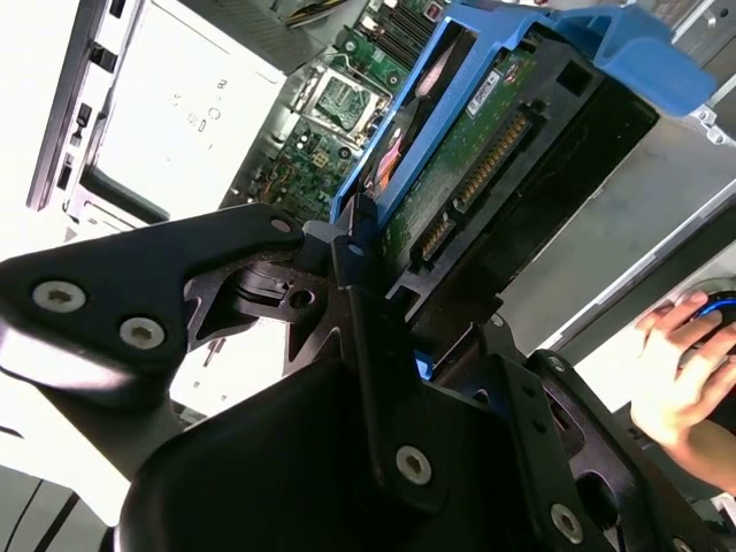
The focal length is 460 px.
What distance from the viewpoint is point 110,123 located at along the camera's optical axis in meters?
0.262

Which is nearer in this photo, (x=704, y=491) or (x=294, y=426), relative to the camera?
(x=294, y=426)

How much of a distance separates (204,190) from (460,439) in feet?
0.807

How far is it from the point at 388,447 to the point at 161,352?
0.036m

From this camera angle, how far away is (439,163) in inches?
5.17

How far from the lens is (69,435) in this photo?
0.063 metres

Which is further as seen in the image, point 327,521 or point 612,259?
point 612,259

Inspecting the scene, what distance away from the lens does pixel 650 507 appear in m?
0.087

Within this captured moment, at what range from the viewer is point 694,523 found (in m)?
0.088

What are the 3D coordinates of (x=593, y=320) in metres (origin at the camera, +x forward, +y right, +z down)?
(0.298, 0.150, 0.031)

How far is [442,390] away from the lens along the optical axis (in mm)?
94

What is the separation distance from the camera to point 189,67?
0.800 feet

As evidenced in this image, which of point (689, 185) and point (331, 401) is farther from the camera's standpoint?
point (689, 185)

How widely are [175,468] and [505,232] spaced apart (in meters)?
0.084

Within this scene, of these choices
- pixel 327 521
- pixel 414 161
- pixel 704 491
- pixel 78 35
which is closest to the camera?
pixel 327 521

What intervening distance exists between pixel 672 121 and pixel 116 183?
406mm

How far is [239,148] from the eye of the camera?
0.875ft

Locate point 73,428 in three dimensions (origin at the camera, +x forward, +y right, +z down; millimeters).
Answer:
(62, -40, 21)

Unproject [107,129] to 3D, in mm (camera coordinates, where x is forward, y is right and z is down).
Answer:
(264, -152, -85)

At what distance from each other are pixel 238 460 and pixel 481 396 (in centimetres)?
6.4

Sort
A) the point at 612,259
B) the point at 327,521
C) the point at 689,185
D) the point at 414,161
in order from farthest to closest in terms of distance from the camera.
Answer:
1. the point at 612,259
2. the point at 689,185
3. the point at 414,161
4. the point at 327,521

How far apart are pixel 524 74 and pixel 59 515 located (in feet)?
4.331

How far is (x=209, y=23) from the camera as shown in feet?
0.763
